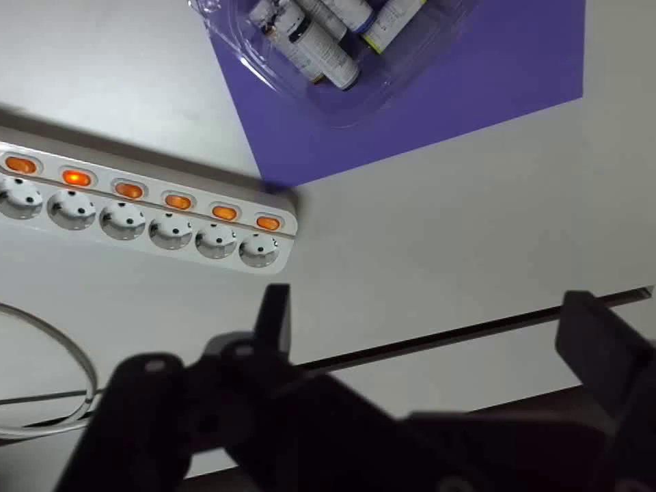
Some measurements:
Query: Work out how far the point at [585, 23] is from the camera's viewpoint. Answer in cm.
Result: 46.5 cm.
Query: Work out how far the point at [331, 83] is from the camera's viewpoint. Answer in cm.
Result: 45.3 cm.
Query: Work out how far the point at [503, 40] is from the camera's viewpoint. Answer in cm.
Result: 45.9 cm.
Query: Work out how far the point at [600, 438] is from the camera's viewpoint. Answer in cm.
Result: 8.8 cm.
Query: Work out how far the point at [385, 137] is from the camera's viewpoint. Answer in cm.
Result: 49.0 cm.
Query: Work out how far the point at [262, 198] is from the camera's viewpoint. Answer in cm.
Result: 48.2 cm.
